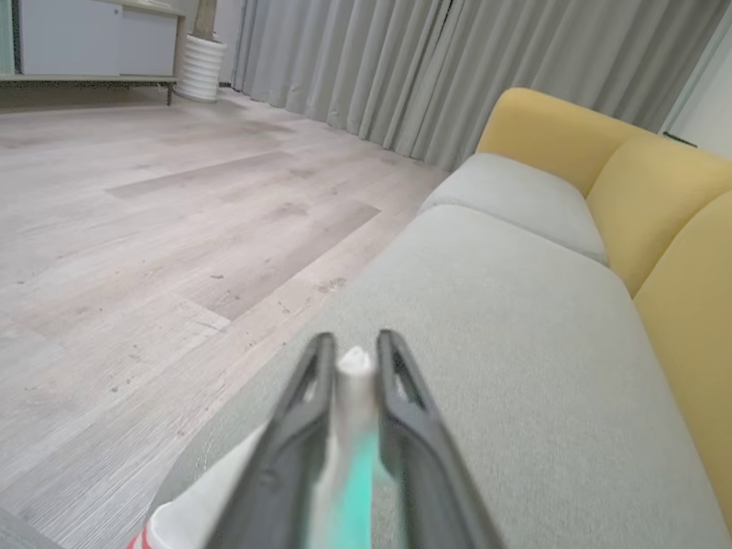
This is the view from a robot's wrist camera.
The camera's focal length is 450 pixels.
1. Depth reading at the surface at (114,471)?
66 centimeters.
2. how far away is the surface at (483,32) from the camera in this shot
295 centimeters.
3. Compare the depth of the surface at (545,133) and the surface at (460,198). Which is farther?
The surface at (545,133).
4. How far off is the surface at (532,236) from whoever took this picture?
117 centimeters.
